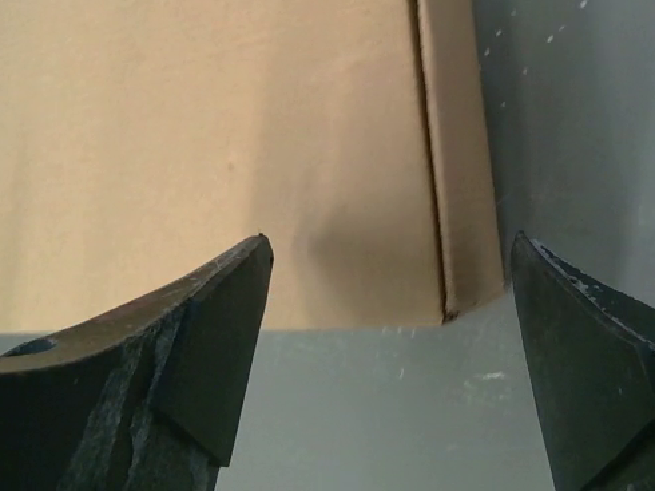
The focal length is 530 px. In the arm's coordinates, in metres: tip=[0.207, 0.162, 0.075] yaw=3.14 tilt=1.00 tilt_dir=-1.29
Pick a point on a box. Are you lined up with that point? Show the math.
Box: at (226, 43)
Where the gripper would land, going straight down: (390, 246)
Error right in the image ≈ -0.061 m
Error up in the image ≈ 0.067 m
Image right, in the arm's axes = (cos(yaw), sin(yaw)) = (cos(3.14), sin(3.14)) = (-1.000, 0.002)
Image up, in the arm's axes = (-sin(yaw), cos(yaw)) = (-0.002, -1.000)
Move = error right × image right + error up × image up = -0.061 × (-1.000, 0.002) + 0.067 × (-0.002, -1.000) = (0.061, -0.067) m
Goal = tip + move = (0.207, 0.162) + (0.061, -0.067) = (0.268, 0.095) m
Distance to move = √(0.061² + (-0.067)²) = 0.091 m
Lined up (within 0.02 m)? 0.091 ≥ 0.02, so no
